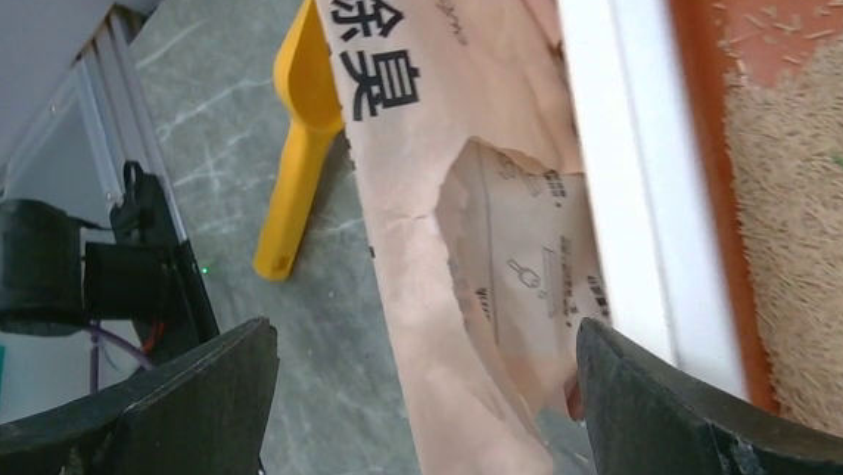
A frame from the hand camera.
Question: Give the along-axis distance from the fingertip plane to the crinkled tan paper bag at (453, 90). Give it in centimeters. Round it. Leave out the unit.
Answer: 9

